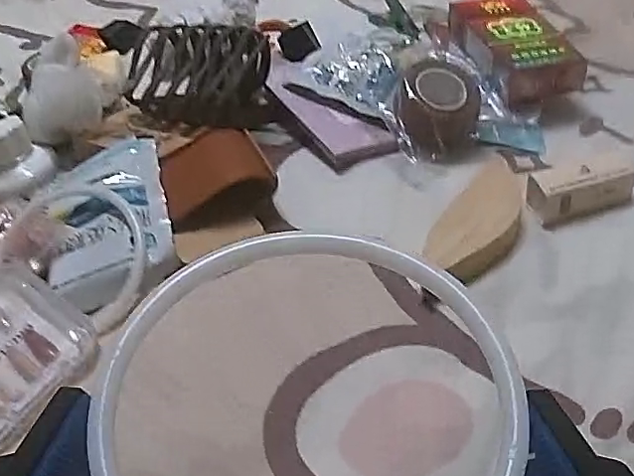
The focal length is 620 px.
Hey, can you tell me if the tape roll is narrower than 0.09 metres? (yes/no)
yes

Should the tape roll go left or right if it is to be horizontally centred in this photo?
left

